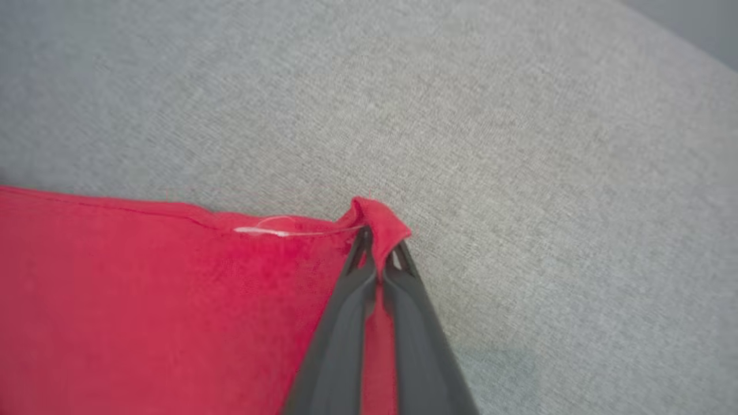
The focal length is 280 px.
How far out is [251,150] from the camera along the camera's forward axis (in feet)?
0.502

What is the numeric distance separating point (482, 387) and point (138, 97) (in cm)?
24.2

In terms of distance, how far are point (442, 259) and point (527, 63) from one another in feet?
0.416

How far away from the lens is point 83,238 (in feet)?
0.471

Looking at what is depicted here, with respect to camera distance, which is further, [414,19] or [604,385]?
[414,19]

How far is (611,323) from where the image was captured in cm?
13.8

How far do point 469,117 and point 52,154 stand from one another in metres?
0.242

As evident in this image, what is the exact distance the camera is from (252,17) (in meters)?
0.166

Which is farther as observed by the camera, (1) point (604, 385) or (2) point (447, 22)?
(2) point (447, 22)

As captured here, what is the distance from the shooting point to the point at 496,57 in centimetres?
16.3

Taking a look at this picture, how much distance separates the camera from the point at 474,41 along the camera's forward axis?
0.165 metres

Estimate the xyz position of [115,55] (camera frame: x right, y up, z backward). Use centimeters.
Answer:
(-15.2, 9.2, -16.4)

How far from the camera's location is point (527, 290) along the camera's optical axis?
0.141m

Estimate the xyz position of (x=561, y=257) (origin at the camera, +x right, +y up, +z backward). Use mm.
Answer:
(100, -26, -143)

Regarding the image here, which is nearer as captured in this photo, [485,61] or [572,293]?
[572,293]

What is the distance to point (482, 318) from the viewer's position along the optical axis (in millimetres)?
139

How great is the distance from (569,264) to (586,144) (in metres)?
0.068
